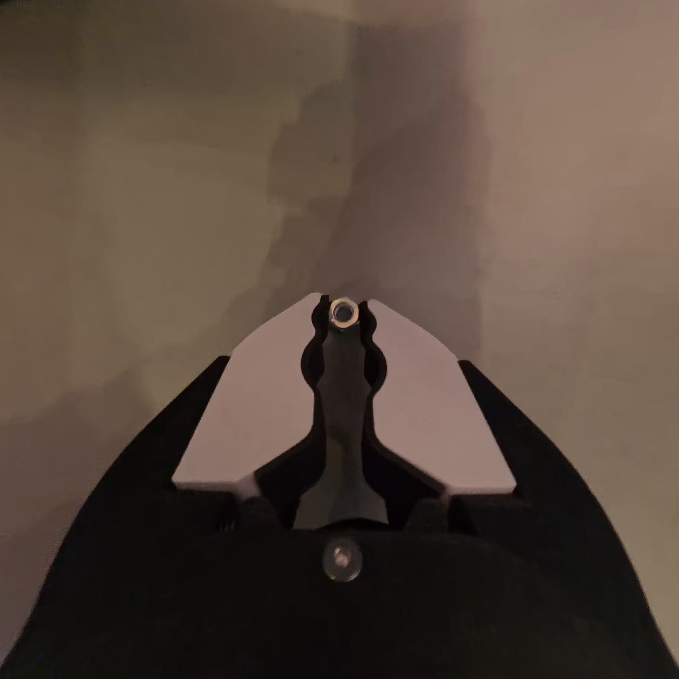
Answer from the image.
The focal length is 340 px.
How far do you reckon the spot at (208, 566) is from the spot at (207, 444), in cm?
Around 2.6cm.
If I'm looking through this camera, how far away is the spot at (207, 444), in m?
Around 0.072m.
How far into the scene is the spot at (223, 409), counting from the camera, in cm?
The depth is 8.0cm.
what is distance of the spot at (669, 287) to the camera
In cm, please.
13.3cm or so.
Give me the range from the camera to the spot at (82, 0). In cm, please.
The depth is 15.0cm.
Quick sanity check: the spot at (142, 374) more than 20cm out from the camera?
No.
